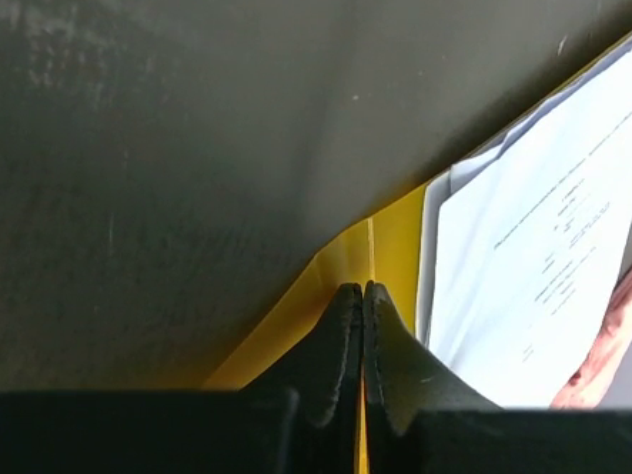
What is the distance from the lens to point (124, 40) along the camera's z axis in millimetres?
76

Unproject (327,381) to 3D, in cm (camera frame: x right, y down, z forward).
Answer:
(0.2, 2.2, 8.3)

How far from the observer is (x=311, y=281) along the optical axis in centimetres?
13.6

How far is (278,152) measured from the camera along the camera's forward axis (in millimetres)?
107

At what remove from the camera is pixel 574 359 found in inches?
18.96

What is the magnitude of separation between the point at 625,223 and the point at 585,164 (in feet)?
0.66

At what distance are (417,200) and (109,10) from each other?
0.10 m

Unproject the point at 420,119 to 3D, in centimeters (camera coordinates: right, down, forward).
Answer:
(2.6, -3.0, 13.9)

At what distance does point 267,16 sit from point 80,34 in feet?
0.10

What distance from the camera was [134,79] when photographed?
0.08 metres

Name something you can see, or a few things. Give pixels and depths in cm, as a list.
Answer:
- files (565, 239): 28.8 cm
- yellow sheet (323, 289): 14.2 cm

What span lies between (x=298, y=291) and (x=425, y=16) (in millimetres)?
70

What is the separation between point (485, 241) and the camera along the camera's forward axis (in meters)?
0.20

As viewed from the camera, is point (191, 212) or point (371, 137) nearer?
point (191, 212)

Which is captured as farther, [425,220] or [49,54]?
[425,220]

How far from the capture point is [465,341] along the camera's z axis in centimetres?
23.5

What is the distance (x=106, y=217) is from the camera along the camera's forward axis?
87 millimetres

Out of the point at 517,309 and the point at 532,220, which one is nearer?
the point at 532,220
